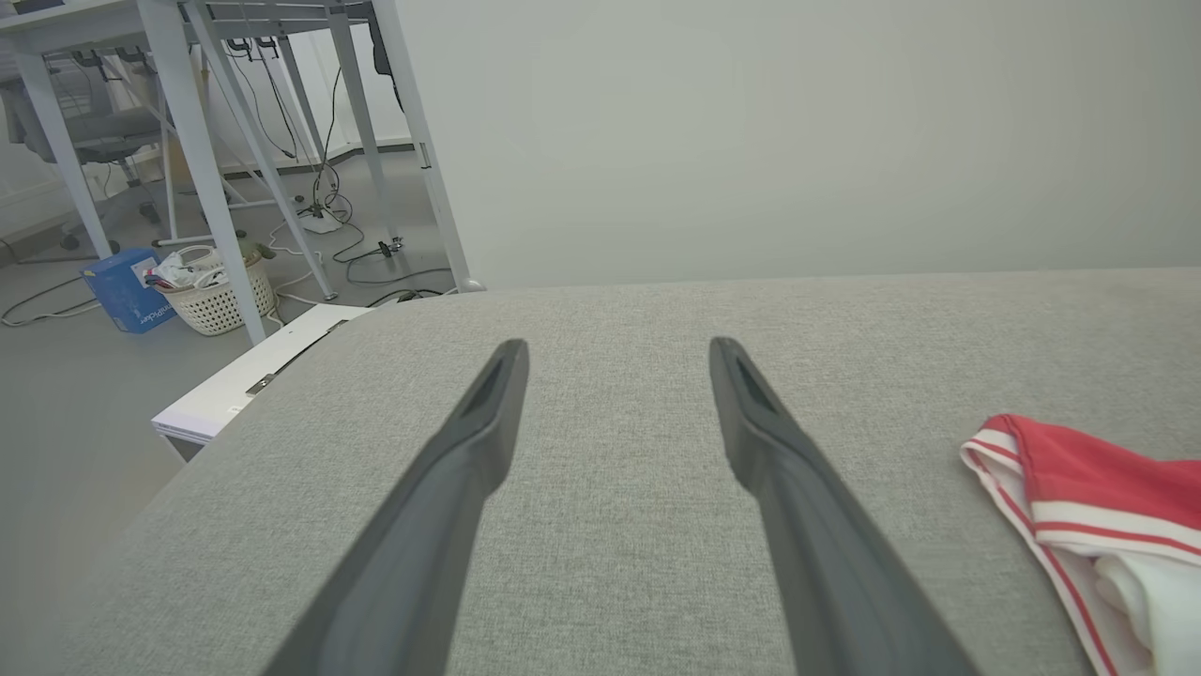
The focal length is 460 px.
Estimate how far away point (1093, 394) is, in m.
0.248
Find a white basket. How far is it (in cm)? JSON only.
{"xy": [206, 306], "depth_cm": 120.4}
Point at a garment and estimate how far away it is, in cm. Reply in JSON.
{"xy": [1099, 505], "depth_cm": 17.9}
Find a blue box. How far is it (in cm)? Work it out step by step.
Location: (135, 303)
Endpoints: (115, 254), (149, 329)
Apparent size = √((149 − 115)² + (329 − 254)²) = 82 px
Physical size ≈ 23.8 cm
Depth = focal length × physical size / apparent size = 460 × 23.8 / 82 = 133.5 cm
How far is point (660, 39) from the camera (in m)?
0.513
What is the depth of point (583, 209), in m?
0.646
